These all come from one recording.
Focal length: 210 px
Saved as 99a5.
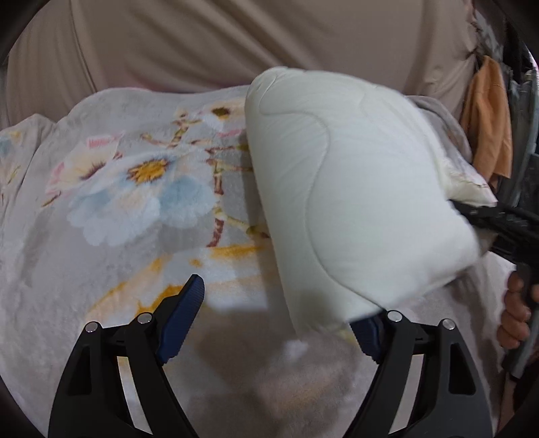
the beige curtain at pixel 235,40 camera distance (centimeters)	35.2
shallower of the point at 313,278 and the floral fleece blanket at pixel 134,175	point at 313,278
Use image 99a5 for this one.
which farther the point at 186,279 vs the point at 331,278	point at 186,279
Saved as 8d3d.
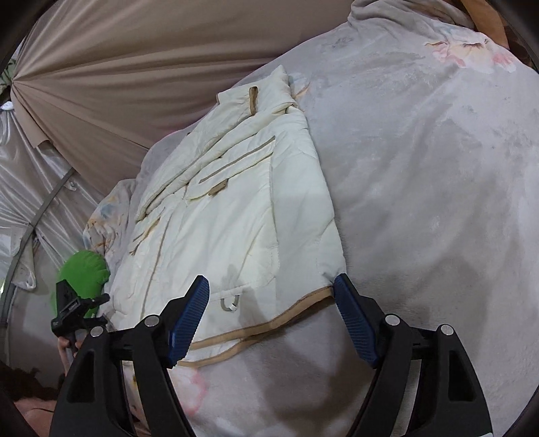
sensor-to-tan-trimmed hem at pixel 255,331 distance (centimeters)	12.4
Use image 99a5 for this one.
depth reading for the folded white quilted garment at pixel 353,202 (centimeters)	9.0
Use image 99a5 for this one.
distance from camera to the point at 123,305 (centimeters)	11.8
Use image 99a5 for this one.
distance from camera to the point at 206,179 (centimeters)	24.0
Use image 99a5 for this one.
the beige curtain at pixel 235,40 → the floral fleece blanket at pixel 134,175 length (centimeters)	39.2
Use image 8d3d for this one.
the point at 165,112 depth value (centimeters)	62.3
